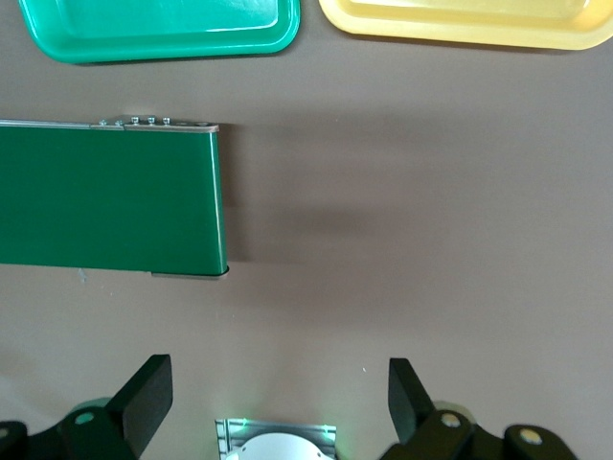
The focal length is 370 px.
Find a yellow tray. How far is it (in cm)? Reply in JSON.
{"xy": [562, 24], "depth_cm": 32.9}
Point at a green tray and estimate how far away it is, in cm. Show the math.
Pixel: (73, 31)
Edge pixels: (30, 31), (296, 31)
Apparent span = 296 - 30 = 266 px
True span ≈ 24.7 cm
Distance = focal length · true span / apparent span = 370 · 24.7 / 266 = 34.4 cm
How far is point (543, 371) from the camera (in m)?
0.520
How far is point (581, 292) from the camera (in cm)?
46.0
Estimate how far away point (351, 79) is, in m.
0.367
